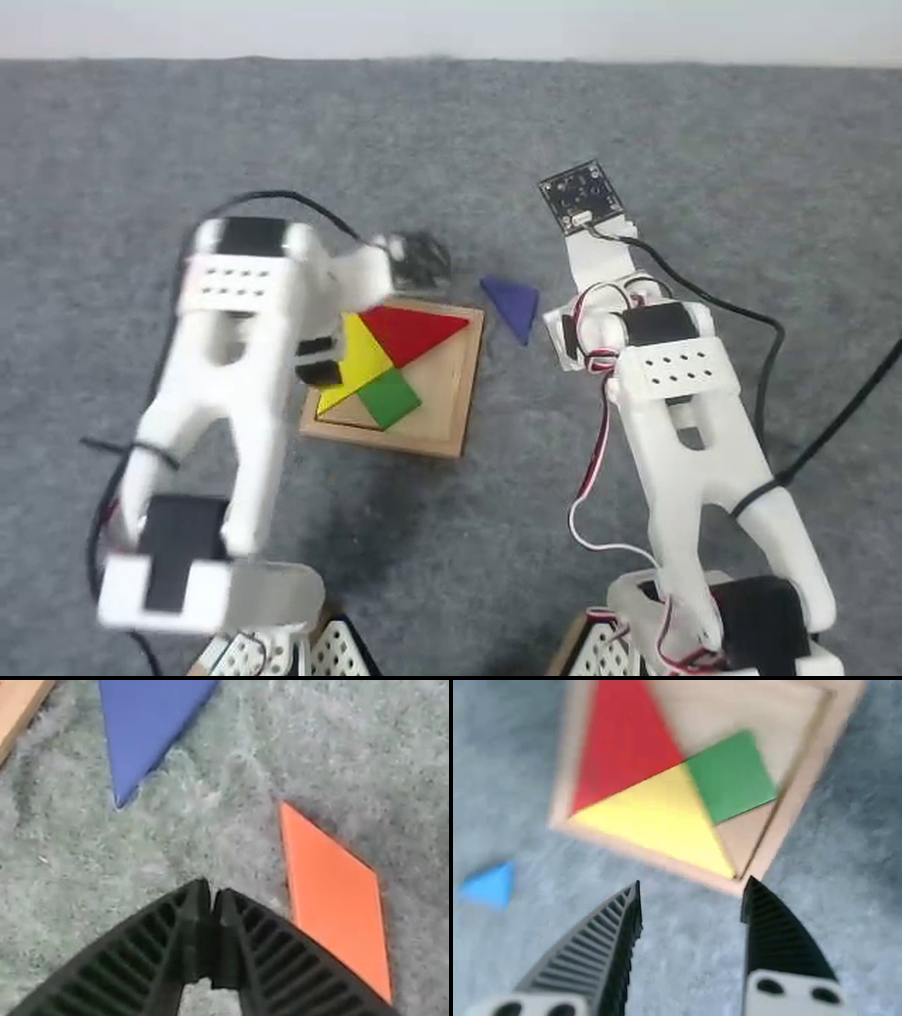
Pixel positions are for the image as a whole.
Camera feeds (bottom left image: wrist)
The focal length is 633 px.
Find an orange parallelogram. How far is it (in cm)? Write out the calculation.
Position in the image: (335, 903)
Edges: (292, 909), (380, 897)
Size in the image = √((380 - 292)² + (909 - 897)²) = 89 px
True size ≈ 2.6 cm
Distance = focal length × true size / size in the image = 633 × 2.6 / 89 = 18.5 cm
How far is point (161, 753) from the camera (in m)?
0.180
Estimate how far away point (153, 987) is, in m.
0.098
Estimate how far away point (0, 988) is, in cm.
18.1
